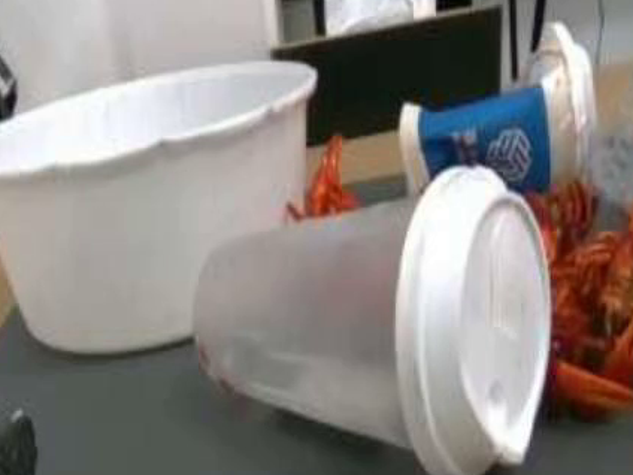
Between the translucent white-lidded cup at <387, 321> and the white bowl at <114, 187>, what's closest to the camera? The translucent white-lidded cup.
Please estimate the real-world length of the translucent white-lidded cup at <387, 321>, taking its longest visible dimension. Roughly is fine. 13 cm.
